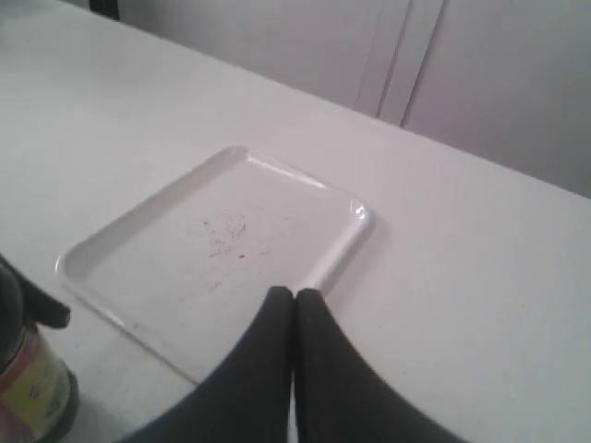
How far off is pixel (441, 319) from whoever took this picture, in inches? 16.0 inches
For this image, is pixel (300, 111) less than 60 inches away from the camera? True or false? True
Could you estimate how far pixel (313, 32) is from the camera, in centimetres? 113.4 centimetres
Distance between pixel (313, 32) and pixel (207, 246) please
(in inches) 33.6 inches
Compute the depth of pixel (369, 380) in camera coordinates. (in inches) 3.0 inches
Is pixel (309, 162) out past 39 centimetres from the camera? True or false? True
